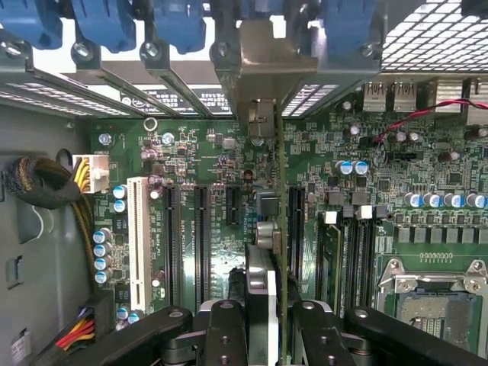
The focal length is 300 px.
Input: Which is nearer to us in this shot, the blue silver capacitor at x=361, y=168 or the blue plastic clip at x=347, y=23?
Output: The blue plastic clip
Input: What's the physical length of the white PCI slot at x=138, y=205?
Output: 8.6 centimetres
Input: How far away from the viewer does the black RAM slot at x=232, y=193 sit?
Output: 19.2 centimetres
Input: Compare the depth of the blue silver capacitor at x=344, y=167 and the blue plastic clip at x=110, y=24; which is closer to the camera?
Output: The blue plastic clip
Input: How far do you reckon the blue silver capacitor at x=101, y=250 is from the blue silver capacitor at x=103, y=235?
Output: 1.0 centimetres
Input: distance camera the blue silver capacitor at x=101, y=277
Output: 19.7 centimetres
